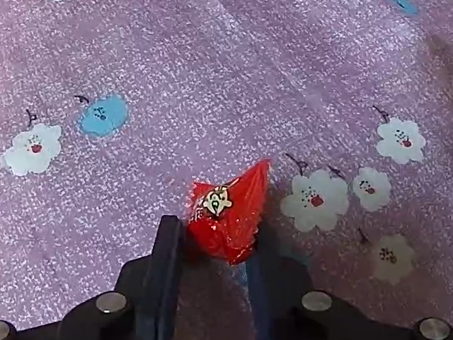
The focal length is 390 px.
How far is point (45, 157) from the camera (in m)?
0.143
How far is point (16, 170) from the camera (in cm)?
14.0
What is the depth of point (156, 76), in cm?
16.3
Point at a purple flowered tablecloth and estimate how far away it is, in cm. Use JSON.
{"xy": [154, 29], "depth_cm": 17.5}
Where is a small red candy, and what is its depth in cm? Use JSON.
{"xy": [230, 206], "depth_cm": 10.8}
